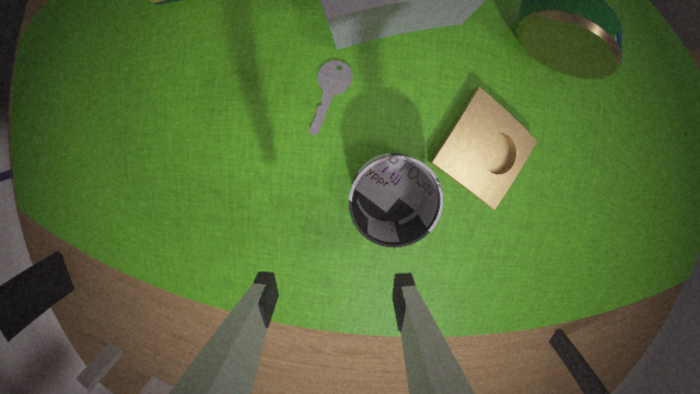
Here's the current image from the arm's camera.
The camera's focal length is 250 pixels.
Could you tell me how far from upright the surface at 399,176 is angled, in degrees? 90°.
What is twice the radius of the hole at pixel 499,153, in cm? 3.2 cm.
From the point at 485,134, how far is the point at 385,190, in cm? 8.5 cm.
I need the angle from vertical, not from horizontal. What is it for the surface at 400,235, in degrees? 1°.
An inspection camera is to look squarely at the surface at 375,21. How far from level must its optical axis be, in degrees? 0°.
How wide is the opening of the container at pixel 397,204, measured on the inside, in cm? 5.4 cm.
